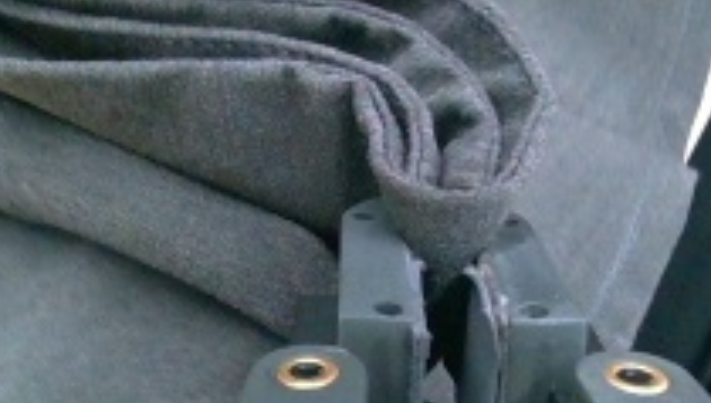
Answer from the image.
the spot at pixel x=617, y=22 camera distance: 241 millimetres.
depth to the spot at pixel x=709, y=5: 243 millimetres.
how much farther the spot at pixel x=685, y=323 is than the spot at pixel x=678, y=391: 246 millimetres.
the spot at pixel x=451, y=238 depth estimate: 101 millimetres.
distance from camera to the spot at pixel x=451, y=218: 98 millimetres.
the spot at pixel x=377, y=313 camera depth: 83 millimetres.
